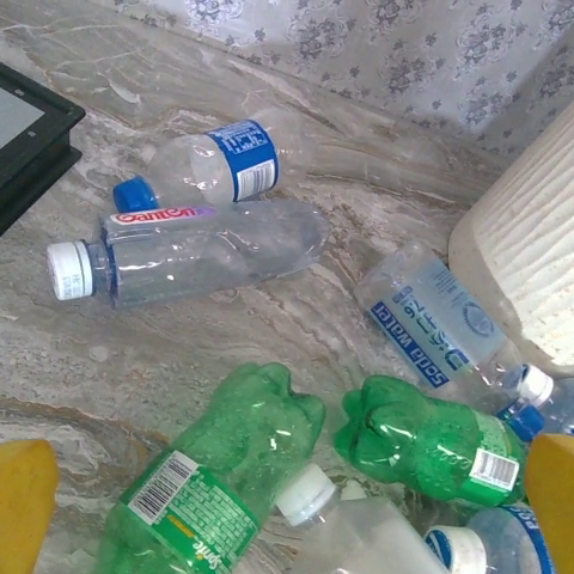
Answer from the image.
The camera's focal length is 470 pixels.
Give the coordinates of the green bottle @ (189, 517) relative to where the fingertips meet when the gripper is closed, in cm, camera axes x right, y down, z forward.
[-4.0, 6.2, 10.4]

